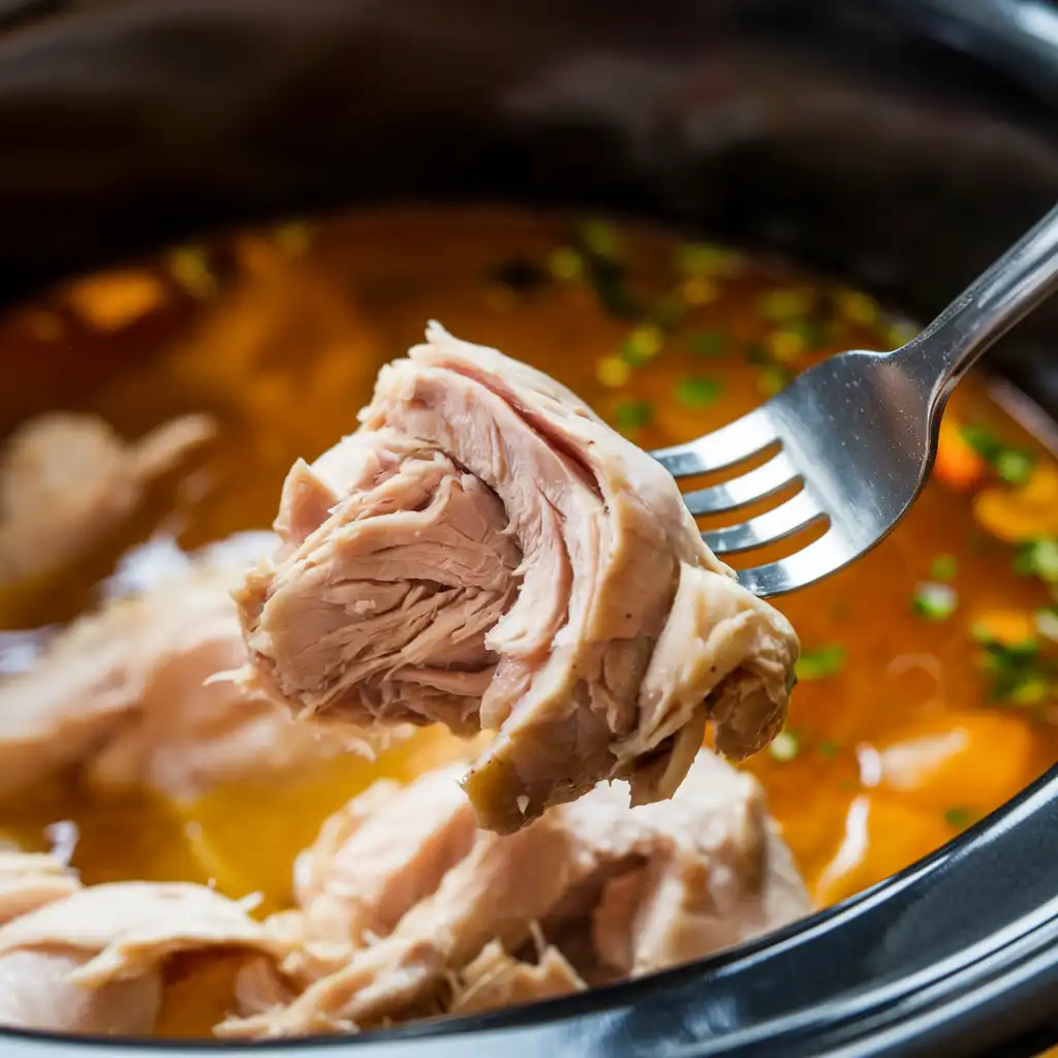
Question: how big is the chopped green herb at (x=1000, y=455) lengthwise
Give it in cm.
Answer: 1.8

Question: What is the length of the cooked chicken chunk at (x=548, y=885) at its widest or tallest, whichever is longer (cm)?
Answer: 9.8

Question: Camera distance of the chopped green herb at (x=1000, y=455) (cm)?
Answer: 43.7

Question: The sliced carrot at (x=958, y=459) — depth (cm)?
Answer: 43.5

